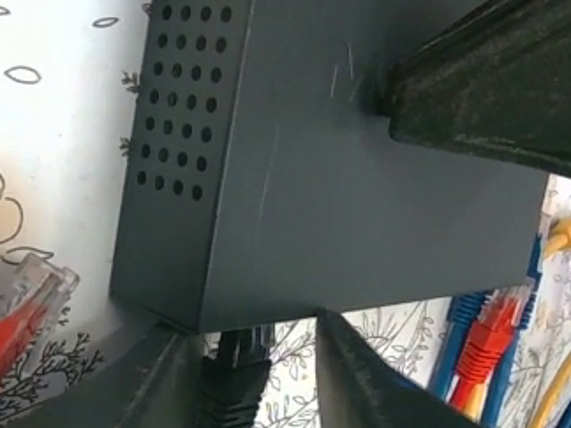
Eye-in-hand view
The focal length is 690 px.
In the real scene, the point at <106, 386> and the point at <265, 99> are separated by 2 inches, point to point.
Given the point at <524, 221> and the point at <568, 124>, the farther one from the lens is the point at <524, 221>.
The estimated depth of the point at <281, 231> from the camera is 5 inches.
